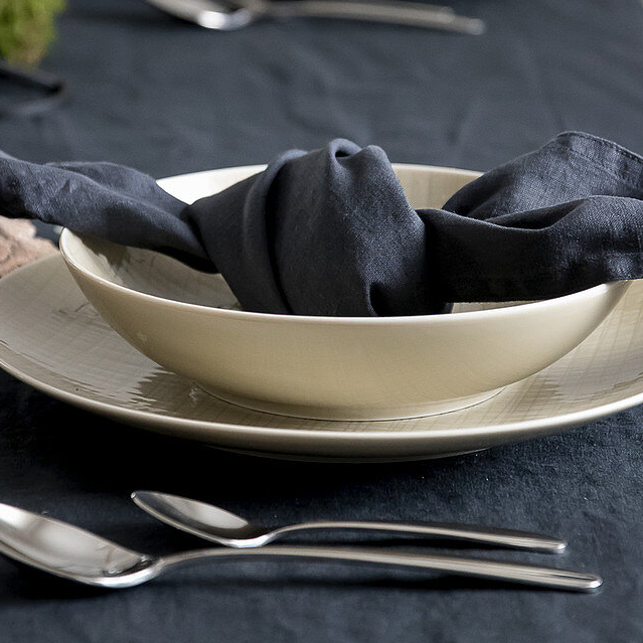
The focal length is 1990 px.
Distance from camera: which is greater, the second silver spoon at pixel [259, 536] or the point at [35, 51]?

The point at [35, 51]

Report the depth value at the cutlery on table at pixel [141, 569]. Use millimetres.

633 millimetres

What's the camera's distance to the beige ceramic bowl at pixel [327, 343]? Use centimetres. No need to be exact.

66 centimetres

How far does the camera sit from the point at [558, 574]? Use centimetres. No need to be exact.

64 centimetres

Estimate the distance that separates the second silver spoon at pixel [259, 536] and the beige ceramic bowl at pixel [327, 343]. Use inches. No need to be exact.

3 inches

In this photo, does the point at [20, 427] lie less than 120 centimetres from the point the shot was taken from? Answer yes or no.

Yes

